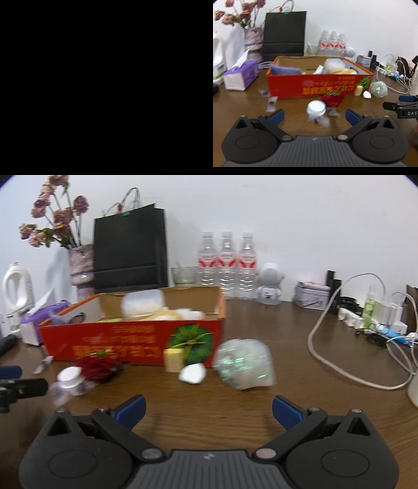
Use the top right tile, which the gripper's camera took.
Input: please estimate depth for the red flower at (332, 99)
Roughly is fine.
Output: About 217 mm.
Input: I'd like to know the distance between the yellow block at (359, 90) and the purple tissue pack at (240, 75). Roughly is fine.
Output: About 377 mm.
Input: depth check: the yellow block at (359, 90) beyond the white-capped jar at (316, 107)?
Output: Yes.
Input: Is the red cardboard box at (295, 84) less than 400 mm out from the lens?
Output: Yes.
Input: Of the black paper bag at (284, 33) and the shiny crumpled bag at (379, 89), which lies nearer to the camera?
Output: The shiny crumpled bag.
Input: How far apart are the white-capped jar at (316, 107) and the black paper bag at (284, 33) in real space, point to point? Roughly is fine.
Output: About 467 mm.
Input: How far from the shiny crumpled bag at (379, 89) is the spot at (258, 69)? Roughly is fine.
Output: About 539 mm.
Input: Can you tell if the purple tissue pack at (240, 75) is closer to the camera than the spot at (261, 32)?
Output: Yes.
